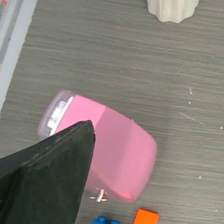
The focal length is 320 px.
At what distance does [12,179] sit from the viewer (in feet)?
0.308

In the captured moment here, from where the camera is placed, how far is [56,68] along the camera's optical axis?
1.563 feet

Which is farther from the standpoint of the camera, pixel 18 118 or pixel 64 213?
pixel 18 118

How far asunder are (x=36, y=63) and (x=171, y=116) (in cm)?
20.3

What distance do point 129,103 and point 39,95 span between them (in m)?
0.120

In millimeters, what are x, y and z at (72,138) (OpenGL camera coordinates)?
(-14, -10, -132)

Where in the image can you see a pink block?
(108, 148)

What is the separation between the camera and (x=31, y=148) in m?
0.120

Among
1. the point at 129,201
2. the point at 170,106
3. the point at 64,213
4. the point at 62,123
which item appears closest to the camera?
the point at 64,213

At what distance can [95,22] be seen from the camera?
1.609 feet

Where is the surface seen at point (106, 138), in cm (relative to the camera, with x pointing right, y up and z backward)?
(-0.3, -2.0, -25.5)

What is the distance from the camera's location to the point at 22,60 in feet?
1.594

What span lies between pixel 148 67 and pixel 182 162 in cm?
14.3

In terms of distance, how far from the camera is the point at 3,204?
3.54 inches

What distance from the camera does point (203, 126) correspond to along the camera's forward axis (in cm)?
42.8

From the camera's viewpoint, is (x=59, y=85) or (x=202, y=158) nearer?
(x=202, y=158)

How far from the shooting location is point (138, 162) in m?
0.351
